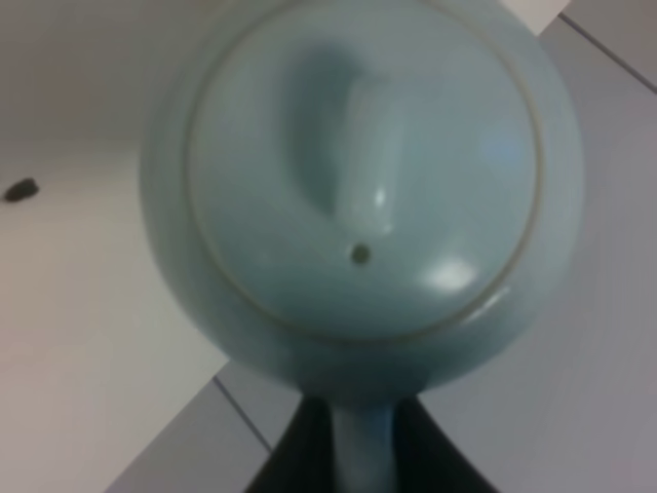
Prompt: What distance is the spot at (196, 433) from the camera at?
Response: 0.505m

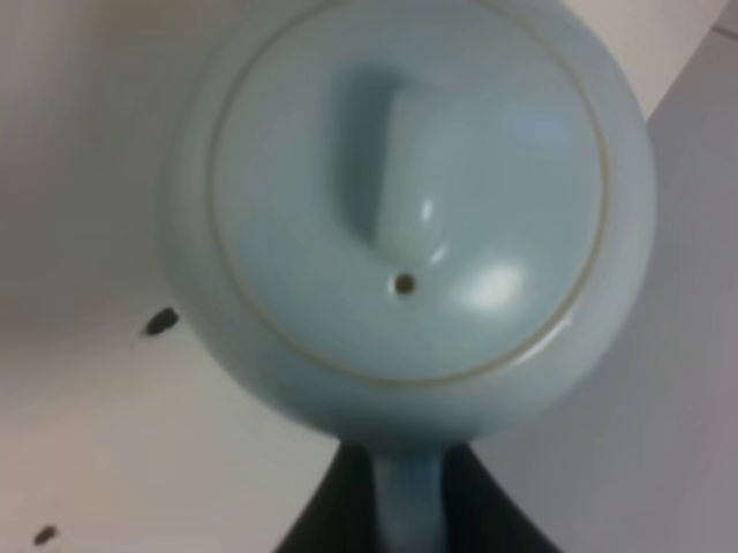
Prompt: What distance is the spot at (123, 426) from the camera at?
Response: 0.227m

